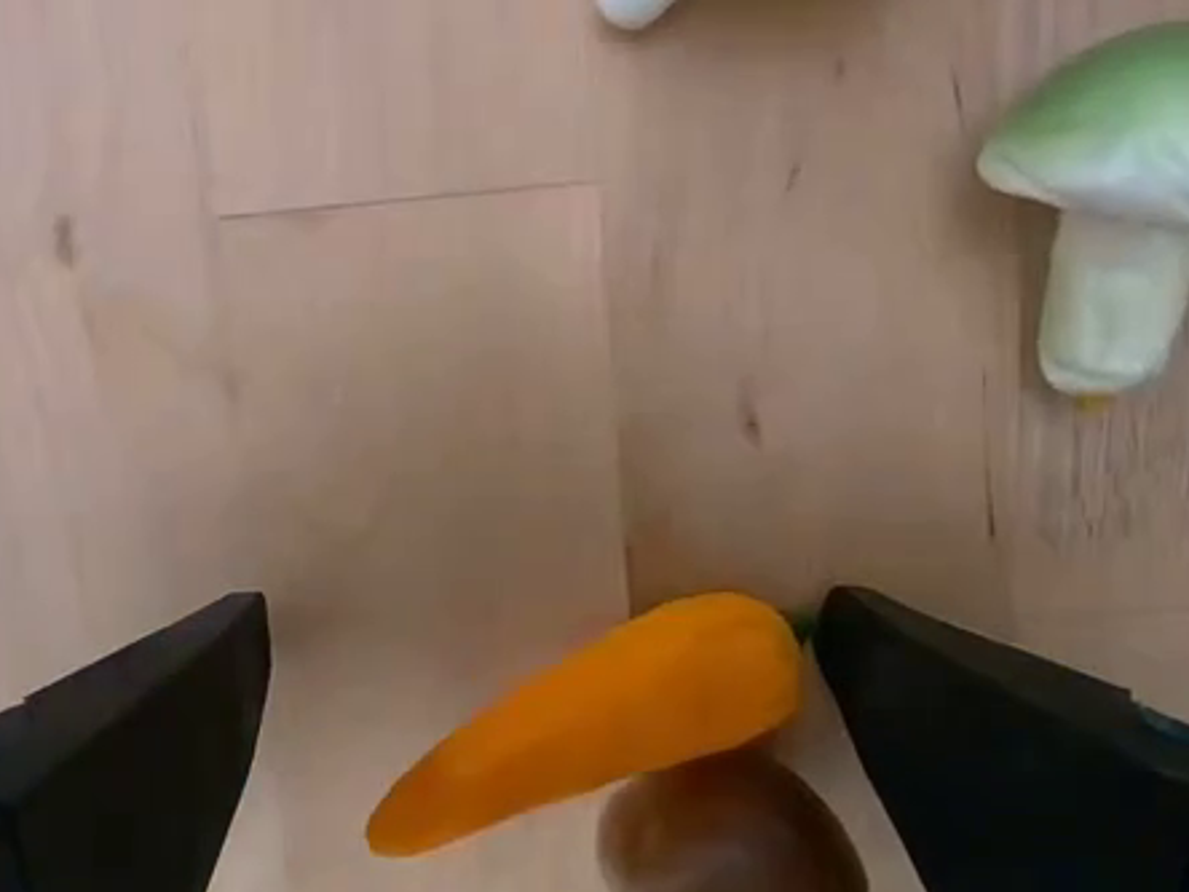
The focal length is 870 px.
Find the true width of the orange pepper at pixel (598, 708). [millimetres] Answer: 13 mm.
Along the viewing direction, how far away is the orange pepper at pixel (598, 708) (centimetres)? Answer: 9.0 cm.
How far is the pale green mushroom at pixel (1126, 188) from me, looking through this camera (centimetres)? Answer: 8.2 cm.
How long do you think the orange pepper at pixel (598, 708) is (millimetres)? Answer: 46 mm.
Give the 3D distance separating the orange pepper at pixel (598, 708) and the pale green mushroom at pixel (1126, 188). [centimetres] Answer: 7.1 cm.
